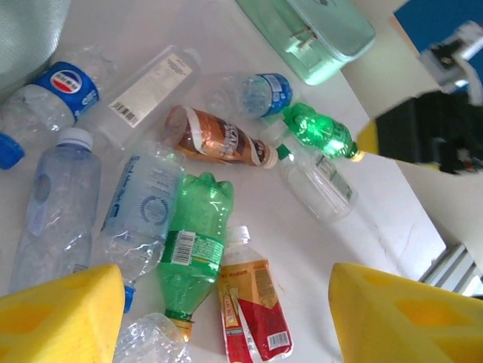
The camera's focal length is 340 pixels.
Which half of the photo, left or right, would you crop off to get rid of the cap near <0, 149>?
left
If horizontal pixel positions are counted from the image's right edge, is the cap near <0, 149>'s value smaller or larger than the gripper's?
larger
